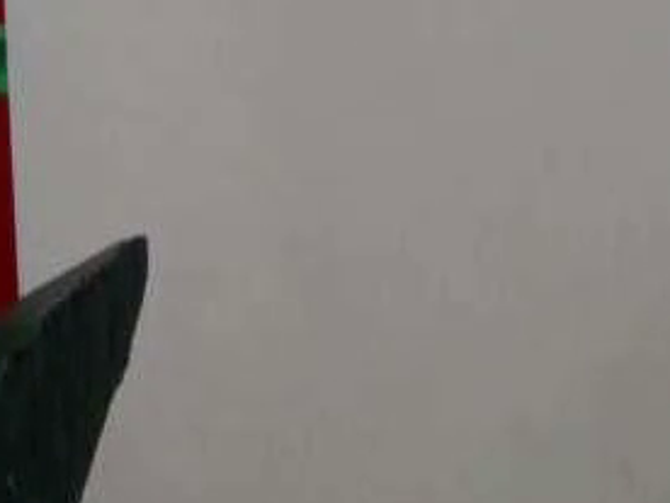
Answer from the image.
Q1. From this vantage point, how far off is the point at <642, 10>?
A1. The depth is 14.8in.

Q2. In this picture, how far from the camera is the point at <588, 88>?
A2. Estimated at 15.2in.

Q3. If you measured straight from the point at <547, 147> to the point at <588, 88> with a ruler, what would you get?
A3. It's about 1.2in.

